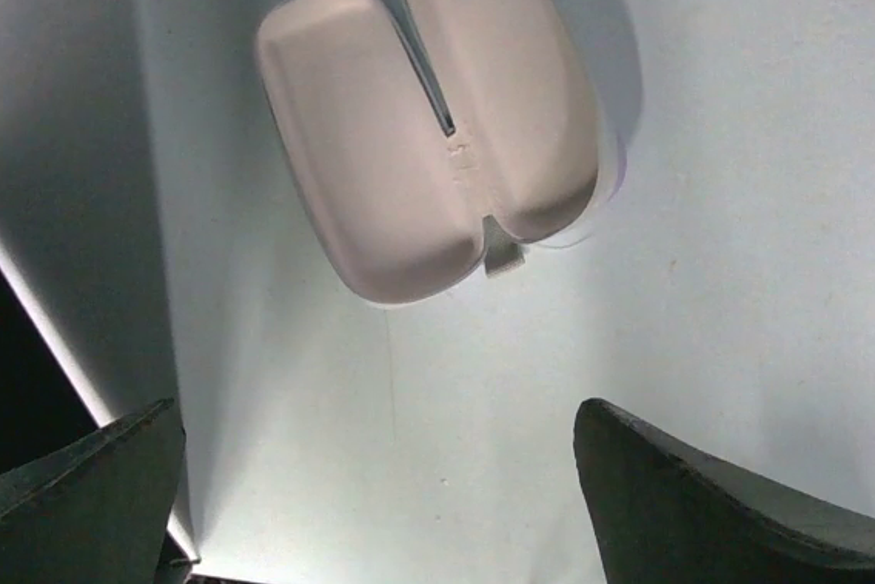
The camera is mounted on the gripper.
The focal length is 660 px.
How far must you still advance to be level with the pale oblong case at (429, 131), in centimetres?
21.0 centimetres

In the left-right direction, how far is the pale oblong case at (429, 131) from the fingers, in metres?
0.026 metres right

